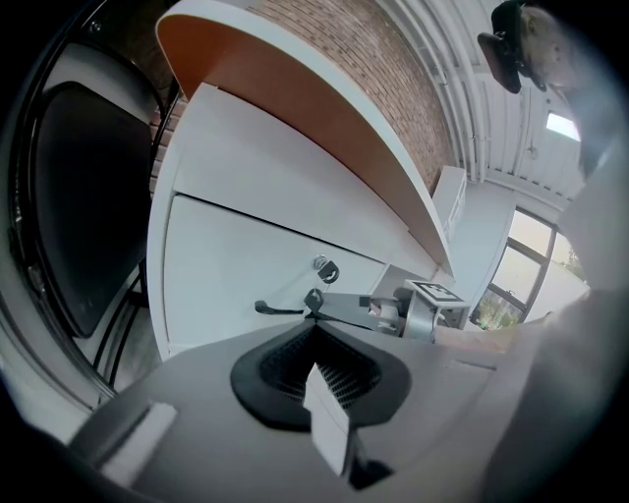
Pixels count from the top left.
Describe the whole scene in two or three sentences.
A wide, fisheye view shows a gripper held close to a white cabinet with a black handle and a key in its lock. A black chair stands on the left, and a brick wall rises behind the cabinet. On the right are a window, a white ceiling and part of a person wearing a dark cap.

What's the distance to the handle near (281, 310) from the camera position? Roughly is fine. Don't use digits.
seventeen centimetres

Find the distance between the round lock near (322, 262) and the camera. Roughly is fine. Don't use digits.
seventeen centimetres

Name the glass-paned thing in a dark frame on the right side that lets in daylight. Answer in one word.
Window

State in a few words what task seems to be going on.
Reaching for a cabinet's handle or key

